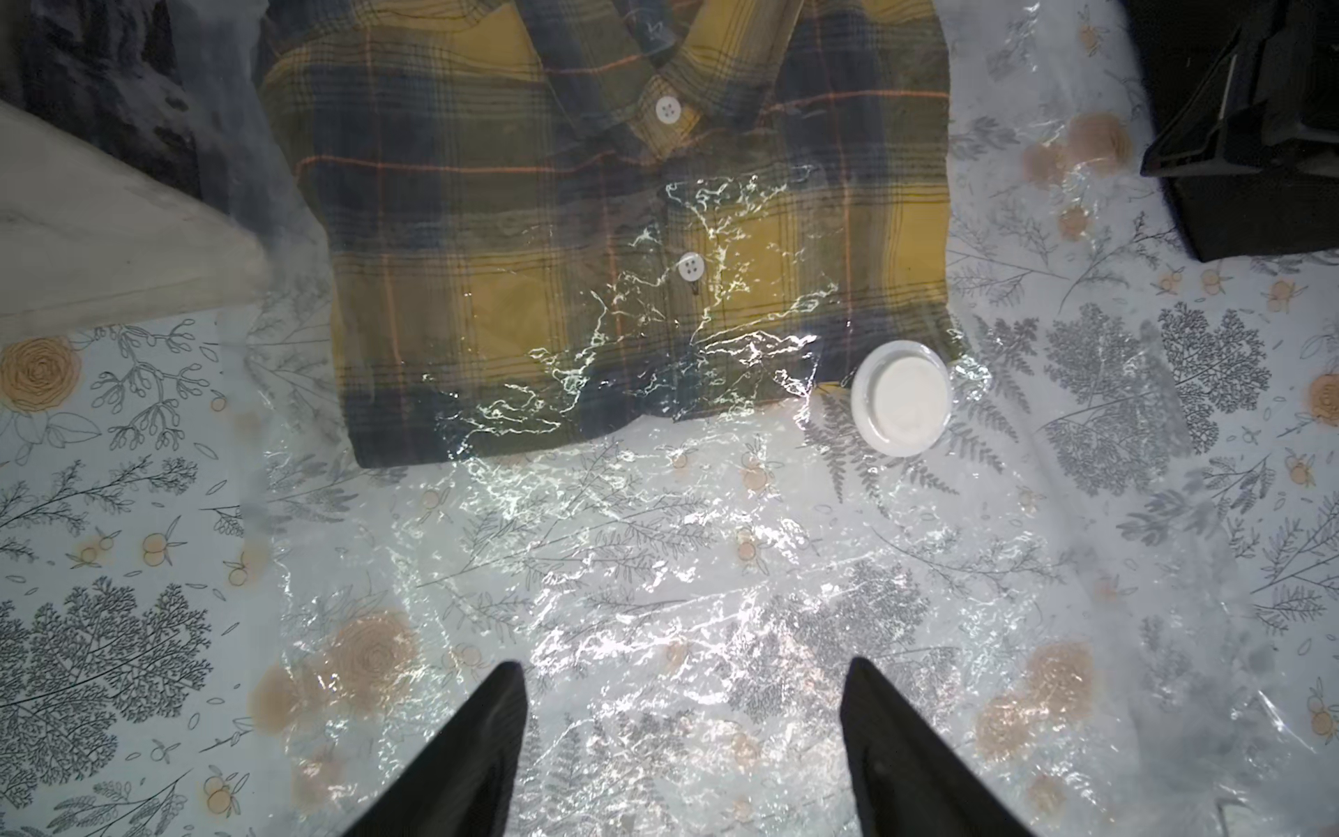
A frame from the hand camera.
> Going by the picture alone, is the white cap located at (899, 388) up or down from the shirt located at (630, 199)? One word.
down
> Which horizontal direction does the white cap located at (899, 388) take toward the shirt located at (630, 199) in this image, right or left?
left
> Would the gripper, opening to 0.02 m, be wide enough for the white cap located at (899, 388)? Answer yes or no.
no
